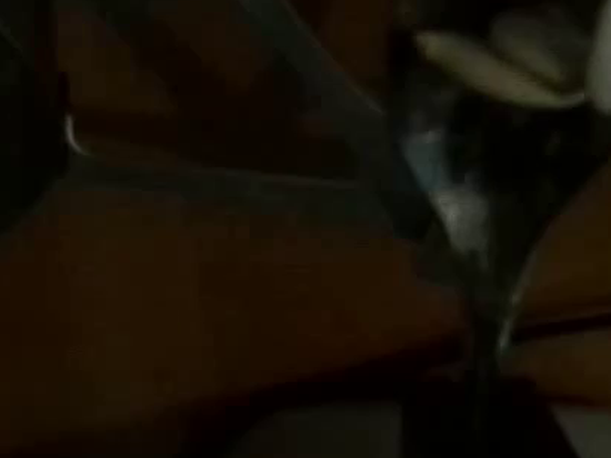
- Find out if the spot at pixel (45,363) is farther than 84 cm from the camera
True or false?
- false
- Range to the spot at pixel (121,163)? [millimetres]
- ~217 mm
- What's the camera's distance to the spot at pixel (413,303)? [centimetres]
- ~31.3 cm
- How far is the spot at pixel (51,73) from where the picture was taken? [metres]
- ~0.201 m
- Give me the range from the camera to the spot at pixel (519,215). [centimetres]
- ~13.9 cm
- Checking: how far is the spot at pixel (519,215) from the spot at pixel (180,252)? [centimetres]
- ~16.8 cm
